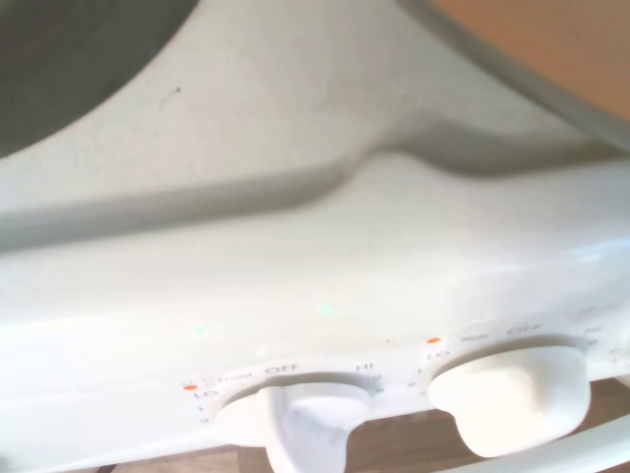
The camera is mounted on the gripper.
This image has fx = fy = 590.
please estimate depth for point x=171, y=108 0.145 m
At what distance from the camera does point x=348, y=20 appear? 0.147 m
Say which is more distant from the camera: point x=16, y=131 or point x=310, y=388. point x=310, y=388
From this vantage point, how far off is point x=394, y=379? 0.190 m
Depth to point x=148, y=103, please. 0.145 m
Estimate how far from the lens point x=467, y=79 is. 0.149 m
